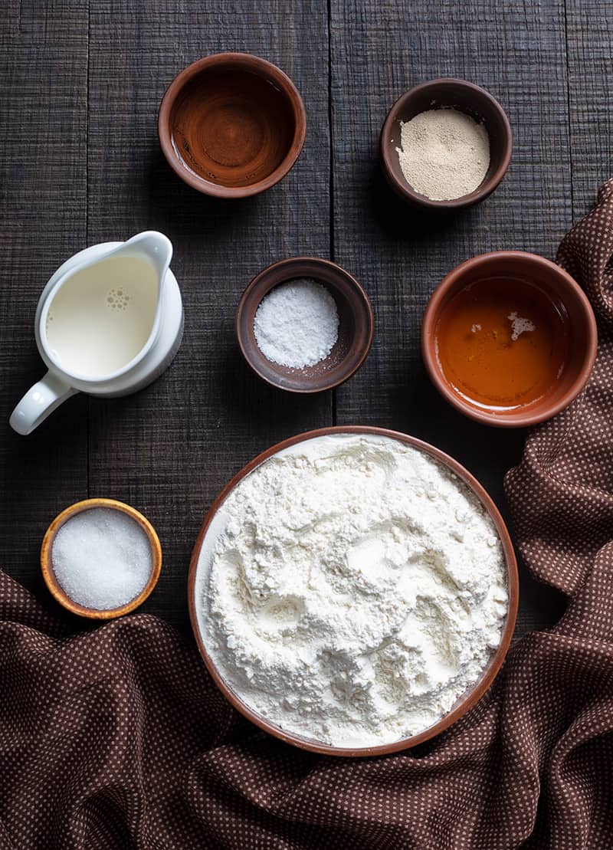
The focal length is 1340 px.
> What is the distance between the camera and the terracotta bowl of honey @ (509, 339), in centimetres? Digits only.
82.5
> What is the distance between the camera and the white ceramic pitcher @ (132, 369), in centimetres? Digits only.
77.3
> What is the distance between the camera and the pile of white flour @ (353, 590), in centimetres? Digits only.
75.9
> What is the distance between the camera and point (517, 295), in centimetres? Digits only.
82.6
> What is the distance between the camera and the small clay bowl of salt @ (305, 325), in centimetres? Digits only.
82.1
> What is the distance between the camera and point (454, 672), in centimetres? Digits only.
77.1
